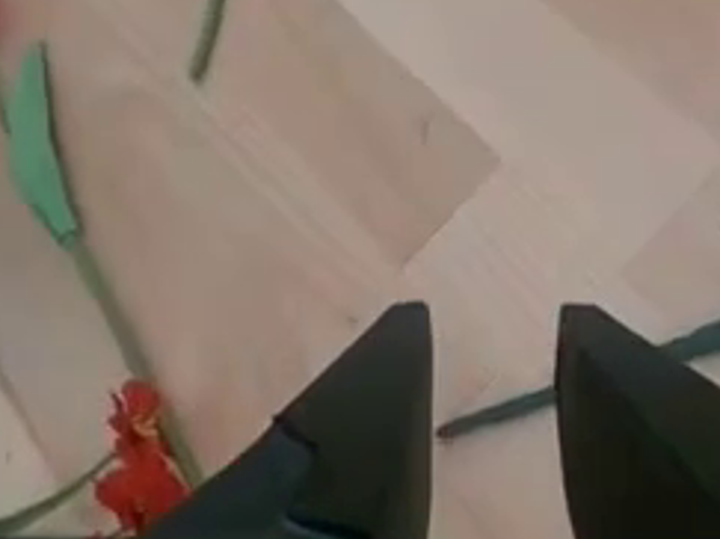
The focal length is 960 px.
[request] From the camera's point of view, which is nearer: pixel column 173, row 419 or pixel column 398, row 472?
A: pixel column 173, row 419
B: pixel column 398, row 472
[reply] B
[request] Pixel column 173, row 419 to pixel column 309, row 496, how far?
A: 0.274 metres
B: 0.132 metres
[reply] A
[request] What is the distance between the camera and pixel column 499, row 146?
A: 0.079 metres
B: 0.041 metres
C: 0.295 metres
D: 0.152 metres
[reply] C
